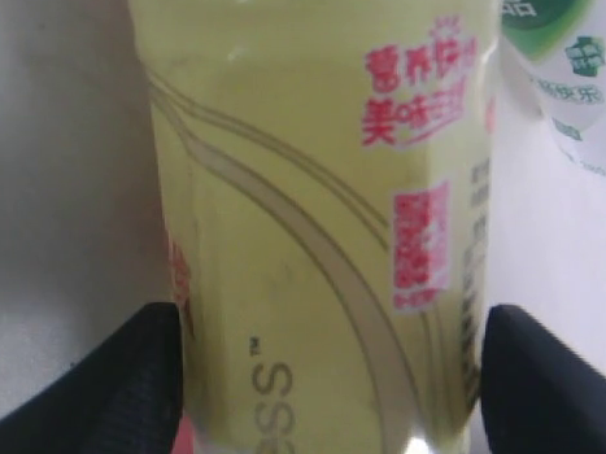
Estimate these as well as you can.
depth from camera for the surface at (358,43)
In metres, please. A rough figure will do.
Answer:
0.09 metres
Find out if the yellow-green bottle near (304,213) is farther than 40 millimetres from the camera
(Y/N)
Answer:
Y
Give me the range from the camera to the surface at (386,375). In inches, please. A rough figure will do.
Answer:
4 inches
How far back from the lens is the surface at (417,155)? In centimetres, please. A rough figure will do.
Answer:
10 centimetres
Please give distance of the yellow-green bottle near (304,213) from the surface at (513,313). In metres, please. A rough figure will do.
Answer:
0.04 metres
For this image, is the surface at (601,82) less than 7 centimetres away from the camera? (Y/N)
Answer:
N
